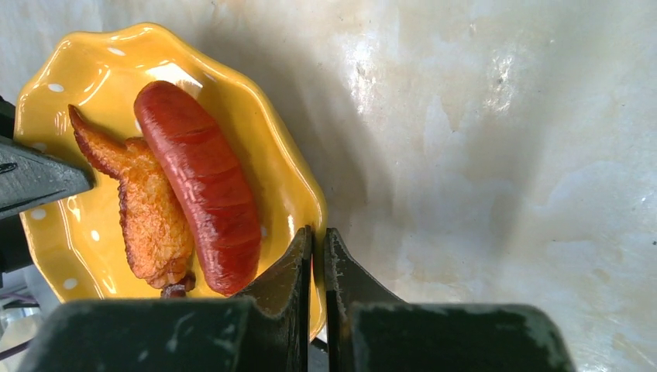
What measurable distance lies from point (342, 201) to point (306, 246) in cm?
4.4

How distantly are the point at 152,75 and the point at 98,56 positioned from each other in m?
0.026

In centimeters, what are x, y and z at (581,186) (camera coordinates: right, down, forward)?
(7.8, -0.1, 10.2)

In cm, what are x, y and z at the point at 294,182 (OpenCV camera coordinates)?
(-1.5, -0.2, 14.4)

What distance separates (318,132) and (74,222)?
0.167 meters

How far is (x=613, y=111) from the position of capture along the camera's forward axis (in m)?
0.093

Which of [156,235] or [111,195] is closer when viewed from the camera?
[156,235]

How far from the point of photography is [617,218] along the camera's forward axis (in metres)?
0.099

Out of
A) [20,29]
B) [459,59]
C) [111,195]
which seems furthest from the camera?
[20,29]

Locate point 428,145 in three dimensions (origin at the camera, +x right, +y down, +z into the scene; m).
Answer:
(0.037, -0.016, 0.126)

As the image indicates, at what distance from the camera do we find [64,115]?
0.181 meters

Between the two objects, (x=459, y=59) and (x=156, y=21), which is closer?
(x=459, y=59)

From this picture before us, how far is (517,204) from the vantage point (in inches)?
4.47

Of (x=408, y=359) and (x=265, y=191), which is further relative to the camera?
(x=265, y=191)

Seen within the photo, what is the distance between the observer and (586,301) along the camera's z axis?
0.109 m

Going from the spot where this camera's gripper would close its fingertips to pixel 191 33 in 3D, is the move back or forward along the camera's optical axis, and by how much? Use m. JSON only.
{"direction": "forward", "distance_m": 0.036}

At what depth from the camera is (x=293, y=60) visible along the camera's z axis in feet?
0.494

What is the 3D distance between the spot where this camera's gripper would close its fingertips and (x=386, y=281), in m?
0.038

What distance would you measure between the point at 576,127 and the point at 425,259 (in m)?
0.071

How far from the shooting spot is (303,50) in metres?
0.146

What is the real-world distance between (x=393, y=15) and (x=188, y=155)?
0.307 feet

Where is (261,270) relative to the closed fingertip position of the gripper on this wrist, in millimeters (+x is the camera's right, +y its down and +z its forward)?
(-29, 20, 15)

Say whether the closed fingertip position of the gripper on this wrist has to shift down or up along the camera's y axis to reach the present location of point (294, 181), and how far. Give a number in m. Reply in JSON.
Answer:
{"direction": "up", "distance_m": 0.023}

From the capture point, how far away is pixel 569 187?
0.104m

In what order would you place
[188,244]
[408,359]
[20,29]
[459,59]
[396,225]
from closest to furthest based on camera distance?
[408,359] < [459,59] < [396,225] < [188,244] < [20,29]

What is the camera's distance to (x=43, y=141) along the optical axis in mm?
186

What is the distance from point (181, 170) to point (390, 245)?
3.64 inches
